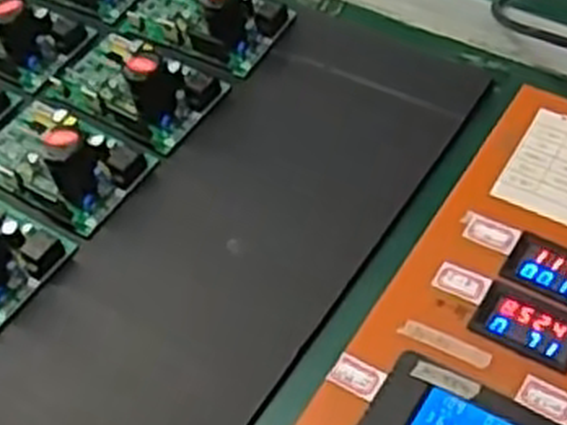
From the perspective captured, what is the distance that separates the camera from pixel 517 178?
1.563 ft

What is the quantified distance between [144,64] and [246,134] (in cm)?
8.2

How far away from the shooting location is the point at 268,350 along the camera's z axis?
534 mm

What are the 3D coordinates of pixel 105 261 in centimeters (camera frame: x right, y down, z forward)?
(-11.0, 3.0, 60.3)

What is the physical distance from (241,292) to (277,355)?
5.0cm

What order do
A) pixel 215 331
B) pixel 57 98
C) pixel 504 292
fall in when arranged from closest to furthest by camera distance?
1. pixel 504 292
2. pixel 215 331
3. pixel 57 98

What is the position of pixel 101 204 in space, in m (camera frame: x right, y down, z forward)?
(-0.115, -0.006, 0.617)

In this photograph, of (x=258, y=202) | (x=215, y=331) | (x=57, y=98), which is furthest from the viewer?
(x=57, y=98)

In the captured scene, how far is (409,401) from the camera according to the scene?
411mm

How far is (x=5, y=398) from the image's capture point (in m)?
0.552

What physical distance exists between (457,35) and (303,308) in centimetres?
25.3

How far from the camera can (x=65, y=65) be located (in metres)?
0.701

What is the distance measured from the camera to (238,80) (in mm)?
672

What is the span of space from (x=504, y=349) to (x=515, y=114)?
14.2 centimetres

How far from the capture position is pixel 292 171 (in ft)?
2.012

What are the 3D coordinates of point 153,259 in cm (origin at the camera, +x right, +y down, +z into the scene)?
(-7.9, 2.9, 59.7)

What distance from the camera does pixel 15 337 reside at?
1.890 ft

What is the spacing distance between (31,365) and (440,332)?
10.14 inches

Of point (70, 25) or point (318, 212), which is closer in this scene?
point (318, 212)

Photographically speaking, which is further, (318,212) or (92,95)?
(92,95)

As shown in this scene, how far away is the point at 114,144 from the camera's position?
0.632 m

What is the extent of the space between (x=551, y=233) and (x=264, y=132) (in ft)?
0.800

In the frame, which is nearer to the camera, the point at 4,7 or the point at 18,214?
the point at 18,214
